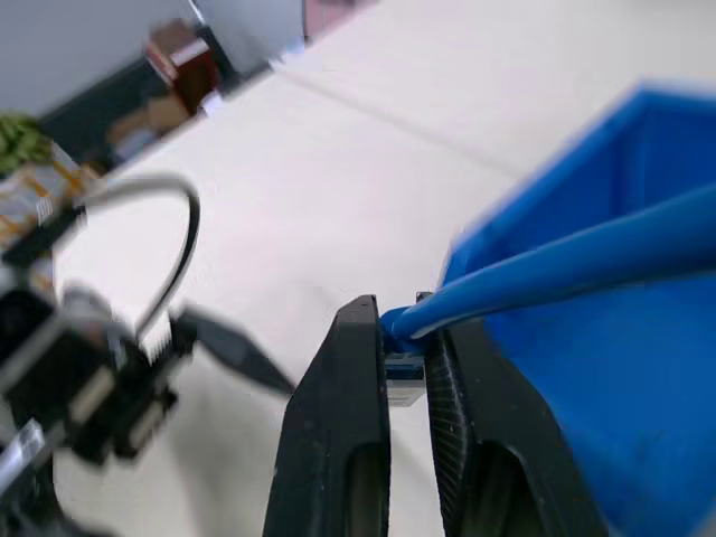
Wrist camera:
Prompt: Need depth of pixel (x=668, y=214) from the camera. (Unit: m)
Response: The depth is 0.042 m.

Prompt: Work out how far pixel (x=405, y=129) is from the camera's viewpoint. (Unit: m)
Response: Roughly 0.447 m.

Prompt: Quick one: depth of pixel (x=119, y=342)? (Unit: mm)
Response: 183 mm or so.

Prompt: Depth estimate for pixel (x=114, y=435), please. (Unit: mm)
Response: Close to 175 mm.

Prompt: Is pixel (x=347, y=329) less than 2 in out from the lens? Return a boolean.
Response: False

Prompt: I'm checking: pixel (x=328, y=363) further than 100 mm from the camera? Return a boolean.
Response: False

